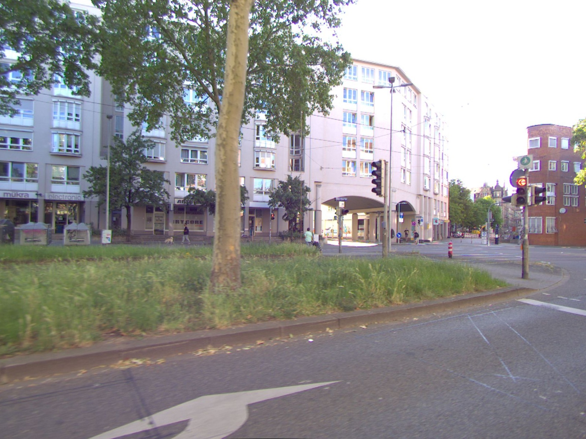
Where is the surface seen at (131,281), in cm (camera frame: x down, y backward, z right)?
(99, -588, -270)

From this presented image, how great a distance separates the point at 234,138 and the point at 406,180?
46319mm

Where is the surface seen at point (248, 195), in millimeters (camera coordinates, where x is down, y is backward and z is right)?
(-2344, -37113, -4674)

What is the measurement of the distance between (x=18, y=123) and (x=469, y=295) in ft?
118

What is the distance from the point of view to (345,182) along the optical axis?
41979 mm

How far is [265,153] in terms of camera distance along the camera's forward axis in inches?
1474

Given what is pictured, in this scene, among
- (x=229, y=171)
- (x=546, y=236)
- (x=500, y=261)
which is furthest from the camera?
(x=546, y=236)

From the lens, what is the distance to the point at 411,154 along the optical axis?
51.3 m

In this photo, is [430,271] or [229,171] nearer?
[229,171]

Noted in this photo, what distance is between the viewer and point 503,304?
734 cm

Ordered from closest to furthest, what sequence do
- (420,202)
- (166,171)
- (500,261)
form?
(500,261), (166,171), (420,202)

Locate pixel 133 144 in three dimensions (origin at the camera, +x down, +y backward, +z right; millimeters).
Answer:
(-5522, -27084, -12272)

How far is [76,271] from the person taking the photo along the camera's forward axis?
5974mm

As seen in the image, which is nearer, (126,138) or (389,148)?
(126,138)

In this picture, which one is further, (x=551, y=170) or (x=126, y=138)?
(x=551, y=170)

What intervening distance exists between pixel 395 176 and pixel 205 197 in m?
25.8

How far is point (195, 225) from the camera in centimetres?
3736

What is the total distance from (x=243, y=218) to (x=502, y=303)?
1218 inches

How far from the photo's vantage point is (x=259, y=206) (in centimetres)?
4040

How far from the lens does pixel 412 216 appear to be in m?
52.0

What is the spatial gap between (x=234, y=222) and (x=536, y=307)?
5908mm

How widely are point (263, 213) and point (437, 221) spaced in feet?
115

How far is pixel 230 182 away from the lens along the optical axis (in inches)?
241
